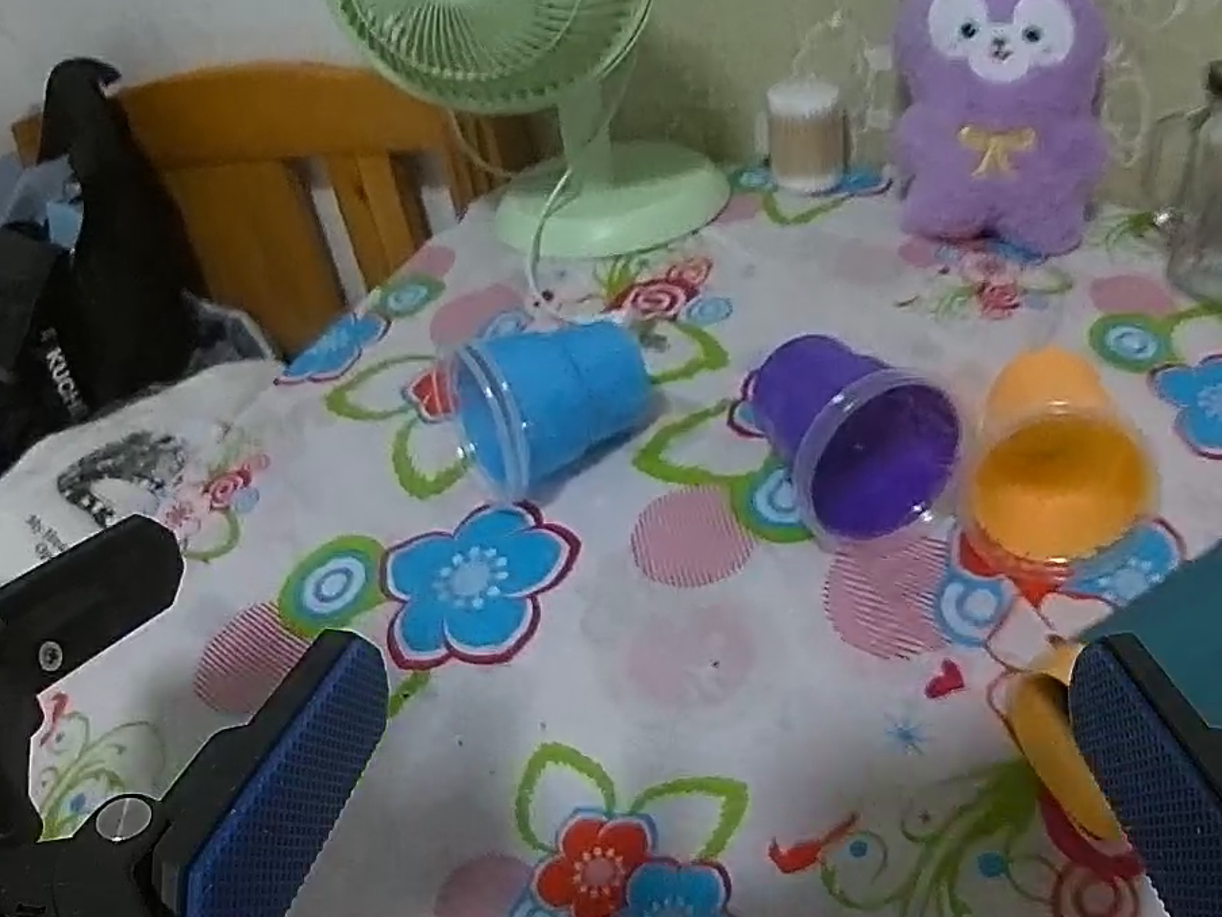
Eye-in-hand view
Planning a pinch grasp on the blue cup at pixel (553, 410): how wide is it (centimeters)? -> about 6.5 centimeters
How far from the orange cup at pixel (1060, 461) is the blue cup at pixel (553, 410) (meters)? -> about 0.209 meters
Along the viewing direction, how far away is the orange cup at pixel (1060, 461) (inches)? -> about 12.3 inches
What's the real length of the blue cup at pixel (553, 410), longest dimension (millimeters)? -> about 98 millimeters
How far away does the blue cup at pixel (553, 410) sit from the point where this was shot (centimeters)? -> about 34.5 centimeters
